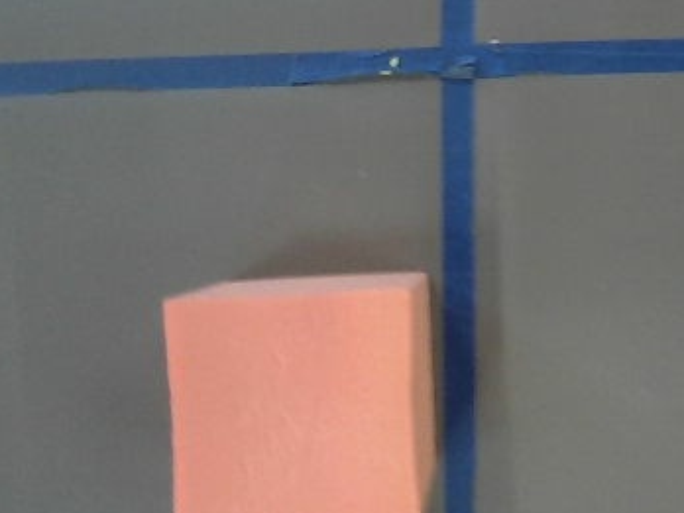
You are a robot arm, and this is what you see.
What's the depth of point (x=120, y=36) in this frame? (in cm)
28.4 cm
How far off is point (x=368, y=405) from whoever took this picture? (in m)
0.221 m
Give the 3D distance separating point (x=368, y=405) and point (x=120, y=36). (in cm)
14.1 cm
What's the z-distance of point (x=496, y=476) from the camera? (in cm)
27.9 cm
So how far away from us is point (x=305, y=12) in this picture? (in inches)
10.9 in
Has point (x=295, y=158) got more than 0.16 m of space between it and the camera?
Yes
